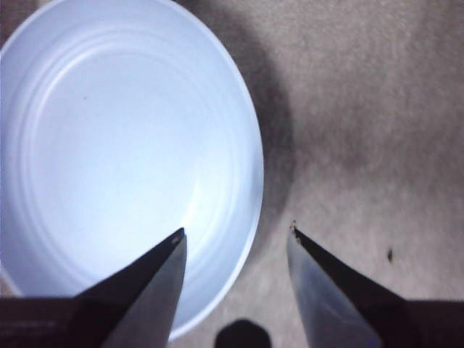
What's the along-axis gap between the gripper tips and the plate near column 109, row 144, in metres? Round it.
approximately 0.10 metres
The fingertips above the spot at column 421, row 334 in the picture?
yes
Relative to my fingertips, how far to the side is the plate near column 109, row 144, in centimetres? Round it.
left by 8 centimetres
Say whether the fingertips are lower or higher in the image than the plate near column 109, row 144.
lower
